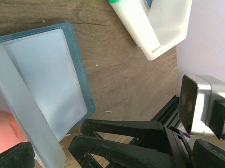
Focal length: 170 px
Q: camera to the spot at pixel 1,27 longer than camera to the spot at pixel 77,164? Format: JSON
A: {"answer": false}
Q: camera to the spot at pixel 183,97 distance pls
(Unit: mm) Format: JSON
A: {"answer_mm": 147}
Q: What's the 3D distance the spot at pixel 171,25 to the spot at pixel 77,164? (Unit: mm) Format: JSON
A: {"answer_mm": 258}
Q: Camera distance of the spot at pixel 171,25? (Unit: mm) Format: JSON
A: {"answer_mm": 292}
